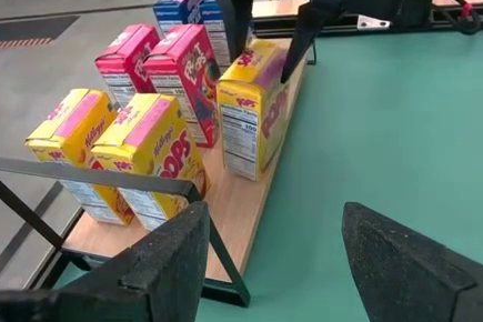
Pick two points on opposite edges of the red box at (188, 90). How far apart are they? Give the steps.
Real size ≈ 13.2 cm
Opposite edges: (169, 32), (207, 146)
Apparent size = sqrt((207 - 169)^2 + (146 - 32)^2) = 120 px
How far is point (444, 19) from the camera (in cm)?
56.7
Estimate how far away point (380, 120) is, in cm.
46.1
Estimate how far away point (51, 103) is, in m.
2.33
